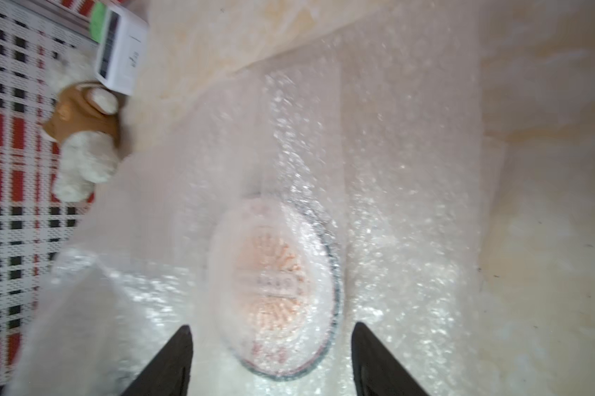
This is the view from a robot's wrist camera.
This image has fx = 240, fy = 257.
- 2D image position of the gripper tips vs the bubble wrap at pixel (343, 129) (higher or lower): lower
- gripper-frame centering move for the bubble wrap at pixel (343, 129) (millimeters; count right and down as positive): [70, -51]
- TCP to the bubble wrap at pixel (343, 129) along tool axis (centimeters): 16
